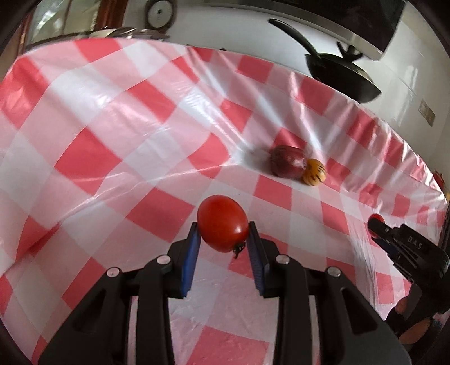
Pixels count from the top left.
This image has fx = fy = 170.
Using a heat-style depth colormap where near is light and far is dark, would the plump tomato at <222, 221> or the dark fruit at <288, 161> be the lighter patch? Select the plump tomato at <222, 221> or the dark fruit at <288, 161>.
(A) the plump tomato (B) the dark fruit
(A) the plump tomato
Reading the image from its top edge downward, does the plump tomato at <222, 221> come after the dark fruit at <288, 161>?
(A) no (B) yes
(B) yes
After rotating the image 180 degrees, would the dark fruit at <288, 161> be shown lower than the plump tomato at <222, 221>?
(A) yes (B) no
(A) yes
